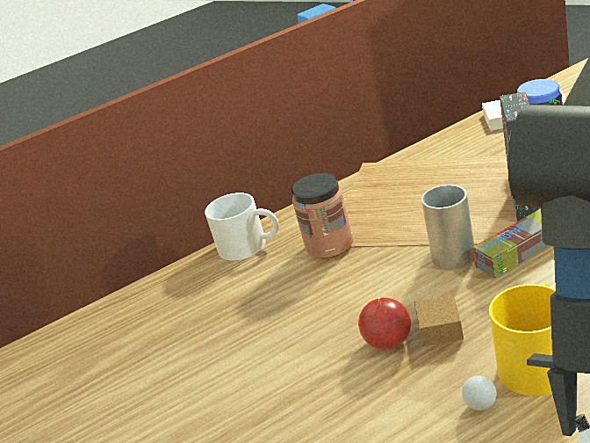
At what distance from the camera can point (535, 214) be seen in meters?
1.223

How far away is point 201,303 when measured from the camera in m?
1.298

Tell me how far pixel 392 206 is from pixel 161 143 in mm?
444

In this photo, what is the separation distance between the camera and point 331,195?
126.9cm

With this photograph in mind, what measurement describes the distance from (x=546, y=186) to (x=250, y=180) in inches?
40.19

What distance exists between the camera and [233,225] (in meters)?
1.347

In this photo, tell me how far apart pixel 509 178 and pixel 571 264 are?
0.286 feet

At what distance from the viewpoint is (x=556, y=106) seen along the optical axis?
0.684 meters

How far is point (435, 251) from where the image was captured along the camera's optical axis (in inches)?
48.02

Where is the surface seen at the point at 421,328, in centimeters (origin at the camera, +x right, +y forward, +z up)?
(16.5, 107.8, -13.9)

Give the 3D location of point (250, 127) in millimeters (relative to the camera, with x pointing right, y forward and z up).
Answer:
(-86, 1604, 183)

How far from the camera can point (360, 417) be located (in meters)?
1.012

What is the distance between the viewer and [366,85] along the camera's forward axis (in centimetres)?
170.2

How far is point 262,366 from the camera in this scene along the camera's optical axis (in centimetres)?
113.5

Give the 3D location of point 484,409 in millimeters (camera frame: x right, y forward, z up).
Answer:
(220, 962, -218)

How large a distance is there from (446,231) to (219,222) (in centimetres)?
37.7

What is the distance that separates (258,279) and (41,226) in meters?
0.427
